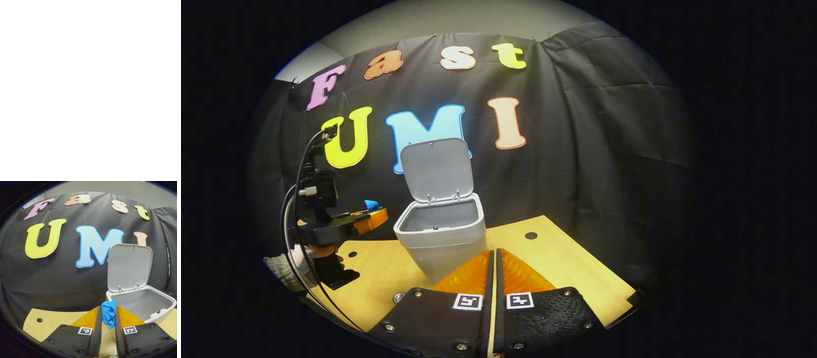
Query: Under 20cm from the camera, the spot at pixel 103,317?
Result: yes
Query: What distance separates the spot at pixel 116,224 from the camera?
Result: 53.6cm
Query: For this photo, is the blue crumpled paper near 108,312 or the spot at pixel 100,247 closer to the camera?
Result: the blue crumpled paper near 108,312
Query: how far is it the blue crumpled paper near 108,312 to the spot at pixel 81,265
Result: 46.1cm
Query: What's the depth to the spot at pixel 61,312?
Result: 52.5cm
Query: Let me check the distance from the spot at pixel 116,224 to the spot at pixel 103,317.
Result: 71.0cm
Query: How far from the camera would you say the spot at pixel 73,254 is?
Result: 52.8cm
